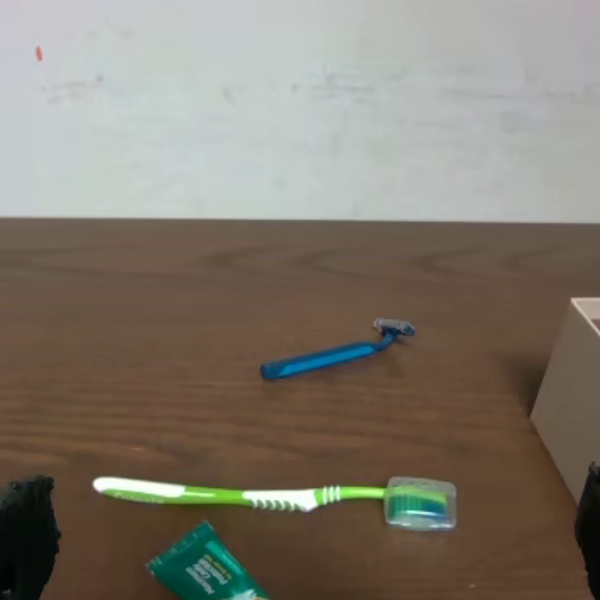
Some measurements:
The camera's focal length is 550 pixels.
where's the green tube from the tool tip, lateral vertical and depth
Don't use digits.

five centimetres to the left, fifteen centimetres down, ten centimetres forward

